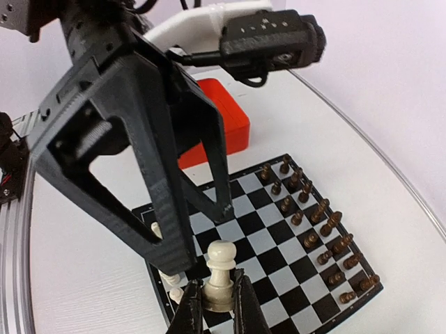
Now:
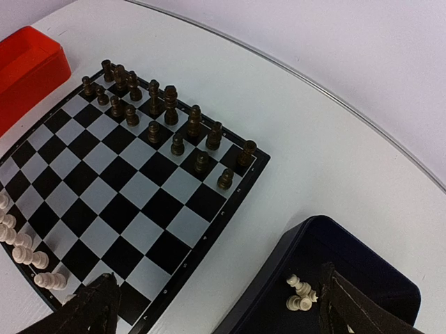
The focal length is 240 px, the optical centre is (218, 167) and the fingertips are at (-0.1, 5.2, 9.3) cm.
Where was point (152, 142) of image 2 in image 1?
[305, 245]
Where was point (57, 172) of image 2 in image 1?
[221, 237]
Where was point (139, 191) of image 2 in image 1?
[283, 281]
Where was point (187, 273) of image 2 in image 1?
out of view
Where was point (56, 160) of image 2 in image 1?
[223, 226]
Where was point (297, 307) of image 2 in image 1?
out of view
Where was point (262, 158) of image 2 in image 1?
[377, 287]
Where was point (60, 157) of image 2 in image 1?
[228, 225]
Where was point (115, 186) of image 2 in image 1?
[266, 270]
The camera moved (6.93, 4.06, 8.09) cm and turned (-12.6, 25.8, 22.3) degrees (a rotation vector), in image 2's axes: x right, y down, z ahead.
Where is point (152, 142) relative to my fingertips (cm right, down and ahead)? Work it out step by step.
Match in image 1: (305, 245)
Lens distortion: too large to triangulate
Estimated depth ≈ 26.8 cm
Right of the camera ≈ -7.6 cm
Down from the camera ≈ -2.9 cm
Offset = (right, down, depth) - fingertips = (-7.6, -2.9, 26.8) - (-0.1, 5.2, 9.3) = (-7.5, -8.1, 17.5) cm
Between the fingers? no
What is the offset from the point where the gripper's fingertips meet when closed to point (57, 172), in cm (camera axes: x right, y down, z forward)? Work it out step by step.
Match in image 1: (221, 237)
Lens distortion: too large to triangulate
Estimated depth ≈ 23.3 cm
Right of the camera ≈ -18.4 cm
Down from the camera ≈ 0.5 cm
Offset = (right, down, depth) - fingertips = (-18.4, 0.5, 23.3) - (-0.1, 5.2, 9.3) = (-18.3, -4.7, 14.0) cm
Between the fingers? no
